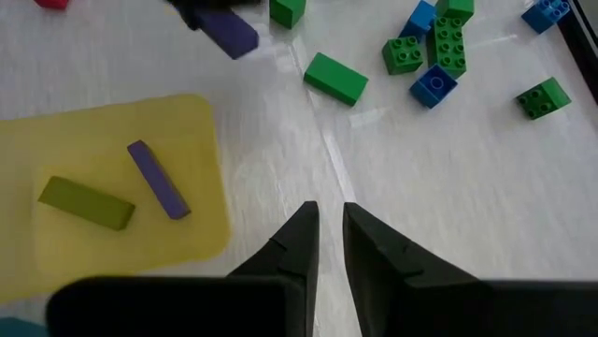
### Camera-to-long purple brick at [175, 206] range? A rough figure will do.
26 centimeters

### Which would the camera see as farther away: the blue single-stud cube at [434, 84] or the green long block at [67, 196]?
The blue single-stud cube

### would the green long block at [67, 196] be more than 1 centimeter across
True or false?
True

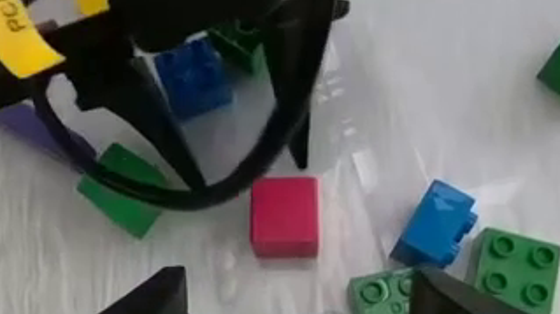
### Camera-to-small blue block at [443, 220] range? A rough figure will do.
24 centimeters

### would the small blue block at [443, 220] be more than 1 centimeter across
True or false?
True

